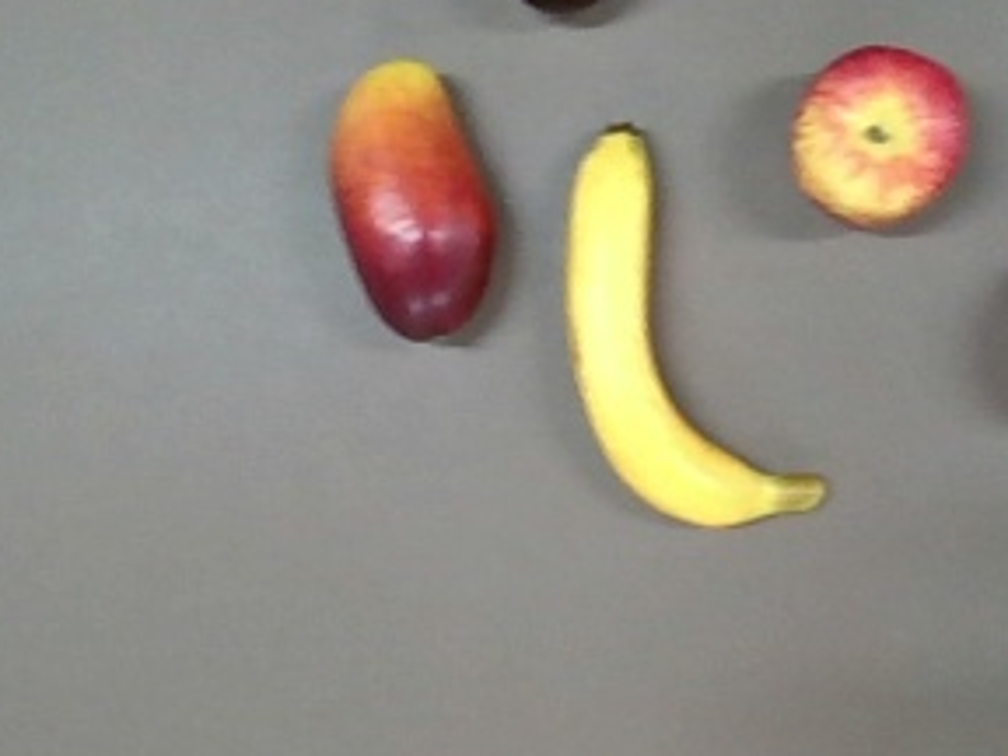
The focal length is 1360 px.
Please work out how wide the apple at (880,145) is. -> 6.9 cm
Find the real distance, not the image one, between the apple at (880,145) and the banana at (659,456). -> 16.1 cm
